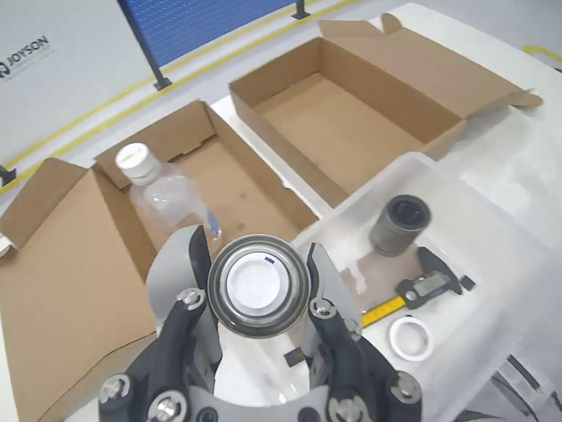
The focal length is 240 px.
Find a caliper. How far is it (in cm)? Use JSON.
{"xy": [428, 285], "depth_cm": 28.8}
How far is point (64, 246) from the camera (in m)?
0.362
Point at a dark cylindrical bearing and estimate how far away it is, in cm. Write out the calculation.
Pixel: (398, 224)
Edge pixels: (373, 251), (421, 199)
Span in the image = sqrt((421 - 373)^2 + (251 - 199)^2) = 71 px
Real span: about 8.6 cm
Depth = focal length * real span / span in the image = 240 * 8.6 / 71 = 29.1 cm
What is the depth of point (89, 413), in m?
0.298
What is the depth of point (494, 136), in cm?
37.9
